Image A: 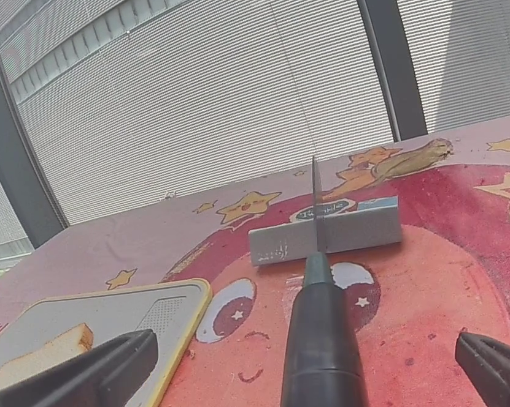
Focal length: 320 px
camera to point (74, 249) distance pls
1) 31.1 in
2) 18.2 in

2)

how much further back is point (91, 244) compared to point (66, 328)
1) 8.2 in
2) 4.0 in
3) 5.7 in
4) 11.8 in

1)

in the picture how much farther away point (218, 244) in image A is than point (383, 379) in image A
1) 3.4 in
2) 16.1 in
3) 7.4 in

3)

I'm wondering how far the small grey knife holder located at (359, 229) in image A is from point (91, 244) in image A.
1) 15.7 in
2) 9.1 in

1)

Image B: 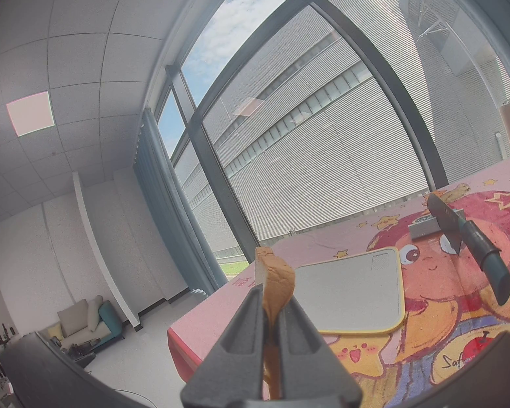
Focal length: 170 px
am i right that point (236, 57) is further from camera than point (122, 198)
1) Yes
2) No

2)

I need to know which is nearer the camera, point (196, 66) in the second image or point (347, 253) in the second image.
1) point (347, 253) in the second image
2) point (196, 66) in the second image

1)

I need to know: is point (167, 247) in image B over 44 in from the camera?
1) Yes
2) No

1)

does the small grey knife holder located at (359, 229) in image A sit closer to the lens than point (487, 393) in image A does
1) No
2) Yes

1)

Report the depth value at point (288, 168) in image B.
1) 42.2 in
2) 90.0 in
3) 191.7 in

1)

